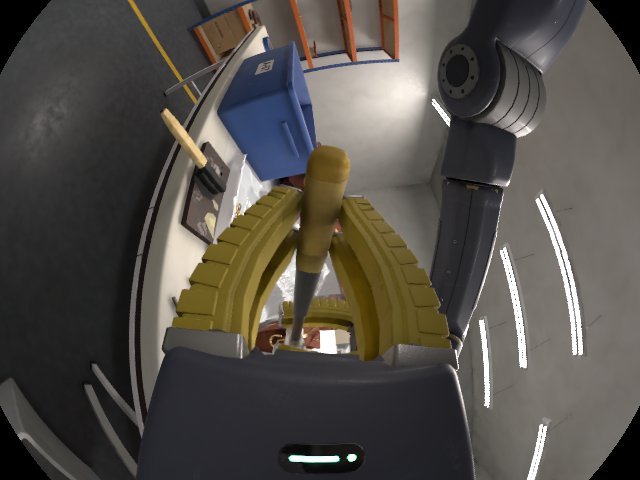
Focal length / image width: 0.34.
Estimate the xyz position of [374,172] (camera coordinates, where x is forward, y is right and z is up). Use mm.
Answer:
(3866, 1025, 1269)

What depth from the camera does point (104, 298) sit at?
556 mm

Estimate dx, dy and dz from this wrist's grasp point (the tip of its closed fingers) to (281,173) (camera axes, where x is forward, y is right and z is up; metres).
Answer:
(0.450, -0.108, 0.178)

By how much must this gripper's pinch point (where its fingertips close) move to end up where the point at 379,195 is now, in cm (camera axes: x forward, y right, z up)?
(414.4, 122.5, 90.3)

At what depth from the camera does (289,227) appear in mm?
117

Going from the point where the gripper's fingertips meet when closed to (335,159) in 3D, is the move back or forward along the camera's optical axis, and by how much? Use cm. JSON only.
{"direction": "back", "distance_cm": 4.3}

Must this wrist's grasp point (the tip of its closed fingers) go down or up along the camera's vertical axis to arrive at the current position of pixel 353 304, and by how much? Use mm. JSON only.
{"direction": "down", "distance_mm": 48}

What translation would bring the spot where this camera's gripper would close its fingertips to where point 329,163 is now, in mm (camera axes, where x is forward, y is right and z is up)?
(-44, 7, 26)

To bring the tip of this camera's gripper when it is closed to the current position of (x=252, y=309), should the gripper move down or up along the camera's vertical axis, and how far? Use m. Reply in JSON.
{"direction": "down", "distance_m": 0.045}

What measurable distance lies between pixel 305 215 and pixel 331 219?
15 mm

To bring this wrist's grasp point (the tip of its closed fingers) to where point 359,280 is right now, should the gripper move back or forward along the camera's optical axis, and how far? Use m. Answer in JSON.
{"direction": "back", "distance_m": 0.025}

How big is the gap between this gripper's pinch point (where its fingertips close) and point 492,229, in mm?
194

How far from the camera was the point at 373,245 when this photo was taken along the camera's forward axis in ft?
0.330

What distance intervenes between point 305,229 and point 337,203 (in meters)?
0.026

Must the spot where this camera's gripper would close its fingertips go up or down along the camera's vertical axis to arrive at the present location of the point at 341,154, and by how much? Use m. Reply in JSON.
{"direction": "up", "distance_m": 0.032}

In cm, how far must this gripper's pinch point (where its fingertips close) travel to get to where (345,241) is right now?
2.3

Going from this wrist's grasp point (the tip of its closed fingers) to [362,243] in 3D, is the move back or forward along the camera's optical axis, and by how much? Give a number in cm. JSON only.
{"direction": "back", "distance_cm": 4.1}

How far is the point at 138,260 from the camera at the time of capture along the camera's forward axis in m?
0.243

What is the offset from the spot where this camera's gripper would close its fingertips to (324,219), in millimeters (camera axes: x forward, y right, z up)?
(-23, 5, 0)

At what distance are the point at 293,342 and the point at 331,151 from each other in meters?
0.233
